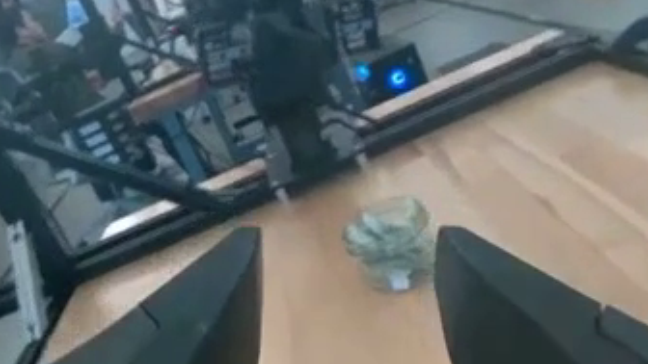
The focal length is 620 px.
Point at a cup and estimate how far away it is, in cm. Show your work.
Pixel: (390, 243)
Endpoints: (369, 206), (421, 275)
Size in the image = √((421 − 369)² + (275 − 206)²) = 86 px
Actual size ≈ 7.1 cm
Depth = focal length × actual size / size in the image = 620 × 7.1 / 86 = 51.2 cm
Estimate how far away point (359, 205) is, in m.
0.648
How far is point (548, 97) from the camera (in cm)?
70.0
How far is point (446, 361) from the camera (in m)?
0.391
